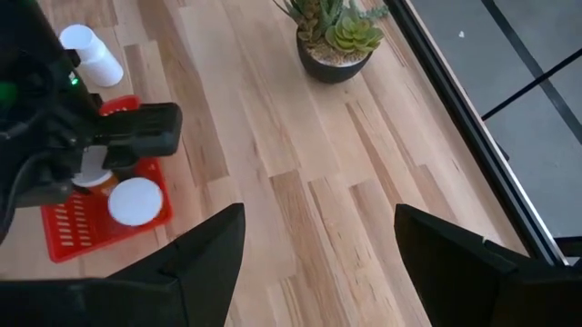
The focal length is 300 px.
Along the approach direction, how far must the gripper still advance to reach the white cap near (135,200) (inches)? 6.1in.
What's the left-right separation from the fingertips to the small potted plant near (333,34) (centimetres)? 3.5cm to the right.
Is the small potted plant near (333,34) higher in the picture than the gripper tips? Yes.
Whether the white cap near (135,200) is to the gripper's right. No.
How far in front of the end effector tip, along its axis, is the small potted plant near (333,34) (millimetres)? 297mm.
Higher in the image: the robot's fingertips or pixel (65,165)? Pixel (65,165).
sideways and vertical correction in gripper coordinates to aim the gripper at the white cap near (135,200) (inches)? 6.4in to the left / 3.0in down.
